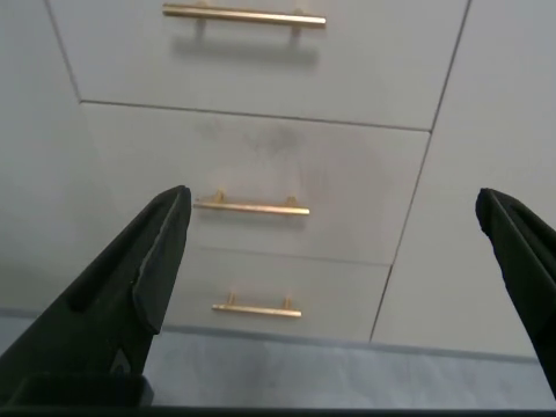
* **camera-to-pixel x=487, y=177 distance:** 0.470 metres.
* **pixel x=188, y=382 depth (from camera):** 0.763 metres.
* **pixel x=453, y=328-pixel x=455, y=222 closer to camera:** Pixel x=455, y=222.
* **depth to pixel x=289, y=377:** 0.759 metres.
* **range to pixel x=107, y=141:** 0.484 metres.
* **depth to pixel x=410, y=115:** 0.423 metres.
